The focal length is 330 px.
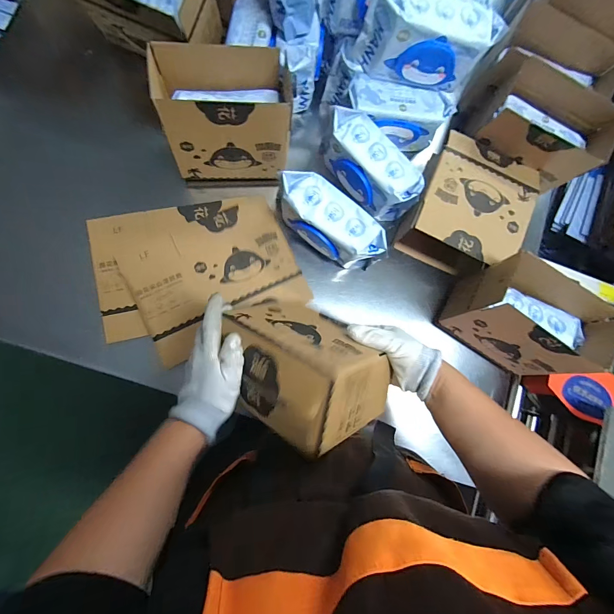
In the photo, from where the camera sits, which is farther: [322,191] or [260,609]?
[322,191]

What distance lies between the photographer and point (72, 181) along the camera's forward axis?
77.8 centimetres

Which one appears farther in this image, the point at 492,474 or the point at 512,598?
the point at 492,474

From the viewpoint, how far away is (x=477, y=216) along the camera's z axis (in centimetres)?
56.0

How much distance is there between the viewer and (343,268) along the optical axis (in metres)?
0.63

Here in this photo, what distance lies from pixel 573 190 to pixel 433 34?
543mm

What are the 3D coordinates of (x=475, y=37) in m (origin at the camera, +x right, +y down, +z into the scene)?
(0.252, -0.402, 0.492)

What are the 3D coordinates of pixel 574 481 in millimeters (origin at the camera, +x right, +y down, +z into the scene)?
(265, 172, 327)

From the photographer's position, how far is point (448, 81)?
1.832 feet

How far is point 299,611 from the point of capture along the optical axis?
19.6 cm

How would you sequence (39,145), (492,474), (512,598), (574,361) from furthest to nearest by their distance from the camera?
(39,145) > (574,361) > (492,474) > (512,598)

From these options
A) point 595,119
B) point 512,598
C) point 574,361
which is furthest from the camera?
point 595,119

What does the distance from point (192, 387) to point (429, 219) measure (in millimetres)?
441

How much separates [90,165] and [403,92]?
2.382 ft

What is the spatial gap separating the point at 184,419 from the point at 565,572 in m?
0.35

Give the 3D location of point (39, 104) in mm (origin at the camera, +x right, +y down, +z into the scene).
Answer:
(-562, -424, 692)

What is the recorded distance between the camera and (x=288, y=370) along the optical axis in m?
0.36

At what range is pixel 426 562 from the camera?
19.1 cm

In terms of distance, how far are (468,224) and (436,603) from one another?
1.733ft

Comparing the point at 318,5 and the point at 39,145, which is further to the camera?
the point at 39,145

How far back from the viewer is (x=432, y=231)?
0.54 m

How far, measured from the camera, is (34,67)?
0.66 metres

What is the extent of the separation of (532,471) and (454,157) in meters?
0.48
